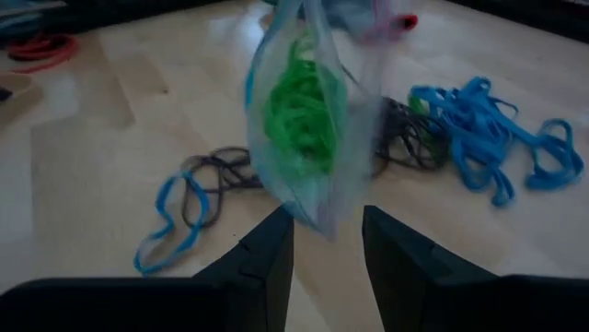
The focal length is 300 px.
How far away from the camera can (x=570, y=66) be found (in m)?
0.334

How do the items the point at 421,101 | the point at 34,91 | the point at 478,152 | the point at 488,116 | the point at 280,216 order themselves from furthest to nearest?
the point at 34,91 > the point at 421,101 > the point at 488,116 > the point at 478,152 > the point at 280,216

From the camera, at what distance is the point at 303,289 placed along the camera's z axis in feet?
0.545

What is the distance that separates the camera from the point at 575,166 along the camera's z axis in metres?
0.219

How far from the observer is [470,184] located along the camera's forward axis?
211 millimetres

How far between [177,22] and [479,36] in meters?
0.436

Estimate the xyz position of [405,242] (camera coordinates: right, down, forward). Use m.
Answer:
(0.027, 0.018, 0.073)

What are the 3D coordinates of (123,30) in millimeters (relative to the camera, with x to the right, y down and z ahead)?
(-256, -204, 439)

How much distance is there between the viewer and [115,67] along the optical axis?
357mm

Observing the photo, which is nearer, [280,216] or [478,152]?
[280,216]

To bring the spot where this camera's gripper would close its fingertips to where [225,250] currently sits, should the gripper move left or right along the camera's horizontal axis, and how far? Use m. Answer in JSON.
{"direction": "left", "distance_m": 0.054}

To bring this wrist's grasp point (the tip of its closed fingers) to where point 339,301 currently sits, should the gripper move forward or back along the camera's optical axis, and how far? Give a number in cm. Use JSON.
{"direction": "forward", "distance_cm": 5.2}

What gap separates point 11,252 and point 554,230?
344 millimetres

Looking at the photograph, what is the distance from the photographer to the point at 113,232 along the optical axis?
194mm

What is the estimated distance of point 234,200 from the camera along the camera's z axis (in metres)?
0.211

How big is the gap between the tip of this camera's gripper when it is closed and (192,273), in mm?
105

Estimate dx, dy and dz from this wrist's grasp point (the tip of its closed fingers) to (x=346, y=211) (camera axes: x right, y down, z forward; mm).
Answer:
(23, 11, 93)

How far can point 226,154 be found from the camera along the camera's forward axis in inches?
9.61

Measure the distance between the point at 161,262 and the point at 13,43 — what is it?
0.400m

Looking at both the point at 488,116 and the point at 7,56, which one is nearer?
the point at 488,116

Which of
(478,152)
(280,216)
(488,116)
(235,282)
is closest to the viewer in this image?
(235,282)

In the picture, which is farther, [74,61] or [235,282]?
[74,61]

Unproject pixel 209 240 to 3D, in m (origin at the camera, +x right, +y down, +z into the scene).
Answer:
(-0.055, 0.046, 0.189)

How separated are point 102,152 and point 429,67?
342 mm

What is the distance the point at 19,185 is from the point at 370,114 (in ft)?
0.947

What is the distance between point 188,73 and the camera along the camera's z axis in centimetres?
34.2

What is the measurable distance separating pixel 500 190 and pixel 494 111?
71 mm
